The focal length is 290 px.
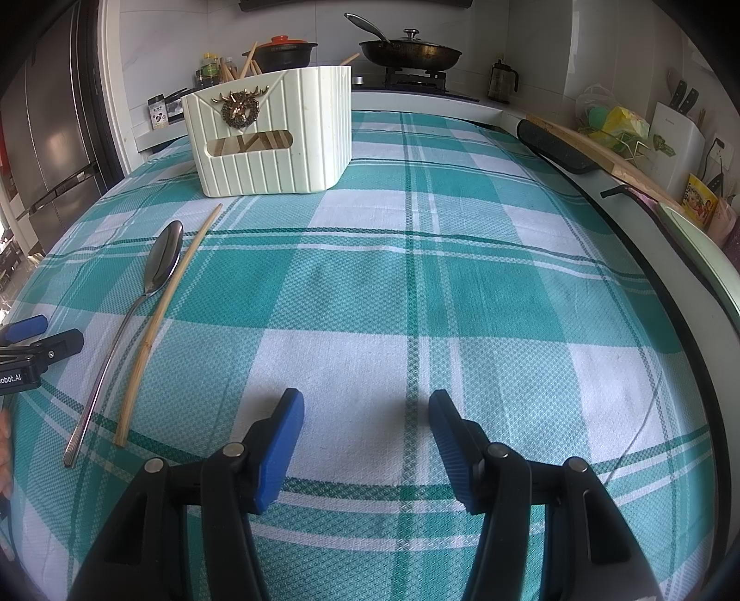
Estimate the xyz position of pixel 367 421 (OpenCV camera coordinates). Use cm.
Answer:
(0.1, 4.5, 12.0)

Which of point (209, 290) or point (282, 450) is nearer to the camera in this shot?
point (282, 450)

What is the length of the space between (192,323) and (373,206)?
0.573 ft

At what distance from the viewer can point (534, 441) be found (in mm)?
109

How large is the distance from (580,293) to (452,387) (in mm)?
140

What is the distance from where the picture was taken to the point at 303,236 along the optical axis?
0.679 ft

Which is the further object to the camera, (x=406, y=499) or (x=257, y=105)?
(x=257, y=105)

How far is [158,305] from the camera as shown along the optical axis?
16.0cm

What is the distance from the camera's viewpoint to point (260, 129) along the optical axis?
0.201 metres

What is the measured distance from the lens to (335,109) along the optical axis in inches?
8.25

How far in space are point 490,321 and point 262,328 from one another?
0.130 m

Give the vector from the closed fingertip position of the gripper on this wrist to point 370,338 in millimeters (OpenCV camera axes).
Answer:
(1, -27, 19)

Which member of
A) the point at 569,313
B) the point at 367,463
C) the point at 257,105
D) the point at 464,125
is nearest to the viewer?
the point at 367,463

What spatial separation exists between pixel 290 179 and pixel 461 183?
18.3cm

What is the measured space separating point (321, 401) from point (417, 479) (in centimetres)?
5.5

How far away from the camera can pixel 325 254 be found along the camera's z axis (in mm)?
193

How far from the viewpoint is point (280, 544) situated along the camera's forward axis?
8.3 cm

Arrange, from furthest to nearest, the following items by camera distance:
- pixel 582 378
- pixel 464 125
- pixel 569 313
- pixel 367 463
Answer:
pixel 464 125 → pixel 569 313 → pixel 582 378 → pixel 367 463

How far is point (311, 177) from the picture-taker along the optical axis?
0.791ft

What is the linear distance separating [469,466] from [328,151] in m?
0.263

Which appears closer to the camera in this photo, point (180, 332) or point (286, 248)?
point (180, 332)

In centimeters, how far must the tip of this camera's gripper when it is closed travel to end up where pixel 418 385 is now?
2.5

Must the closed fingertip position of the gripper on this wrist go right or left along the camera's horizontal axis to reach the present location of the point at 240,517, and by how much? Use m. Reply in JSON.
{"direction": "left", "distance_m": 0.030}

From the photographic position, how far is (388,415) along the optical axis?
12.2 centimetres

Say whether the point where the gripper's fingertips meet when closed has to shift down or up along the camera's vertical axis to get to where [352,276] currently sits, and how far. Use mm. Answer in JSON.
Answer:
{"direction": "up", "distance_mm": 63}

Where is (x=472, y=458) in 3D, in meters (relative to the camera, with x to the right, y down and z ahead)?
(0.031, 0.041, 0.071)

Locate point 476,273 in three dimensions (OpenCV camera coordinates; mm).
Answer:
(75, -31, 181)
